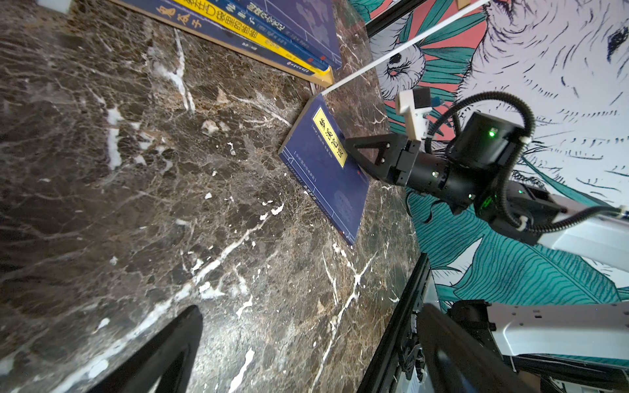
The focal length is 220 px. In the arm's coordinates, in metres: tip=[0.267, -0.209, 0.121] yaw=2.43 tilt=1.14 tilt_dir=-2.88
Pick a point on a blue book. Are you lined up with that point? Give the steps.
Blue book: pixel (250, 15)
Going straight down, the gripper lands at: (187, 305)
Offset right in the image ≈ -0.027 m (measured in the arm's xy plane; from this camera angle, the point appears right of the landing spot)
Offset up in the image ≈ 0.181 m
Image right, in the arm's axes = (cos(yaw), sin(yaw)) = (cos(2.43), sin(2.43)) = (-0.757, 0.653)
Image up, in the arm's axes = (-sin(yaw), cos(yaw)) = (-0.653, -0.757)
Move = offset right · image right + offset up · image up = -0.027 · (-0.757, 0.653) + 0.181 · (-0.653, -0.757) = (-0.098, -0.155) m
Goal = tip + move = (0.267, -0.209) + (-0.098, -0.155) = (0.169, -0.364) m
Distance to move = √((-0.098)² + (-0.155)²) = 0.183 m
Lined up (within 0.02 m)? 0.183 ≥ 0.02, so no
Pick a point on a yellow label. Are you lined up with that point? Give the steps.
Yellow label: pixel (319, 119)
Going straight down, the gripper lands at: (187, 305)
Offset right in the image ≈ 0.137 m
Offset up in the image ≈ 0.225 m
Image right, in the arm's axes = (cos(yaw), sin(yaw)) = (cos(2.43), sin(2.43)) = (-0.757, 0.653)
Image up, in the arm's axes = (-sin(yaw), cos(yaw)) = (-0.653, -0.757)
Move = offset right · image right + offset up · image up = 0.137 · (-0.757, 0.653) + 0.225 · (-0.653, -0.757) = (-0.251, -0.081) m
Goal = tip + move = (0.267, -0.209) + (-0.251, -0.081) = (0.016, -0.290) m
Distance to move = √((-0.251)² + (-0.081)²) = 0.264 m
Lined up (within 0.02 m)? 0.264 ≥ 0.02, so no
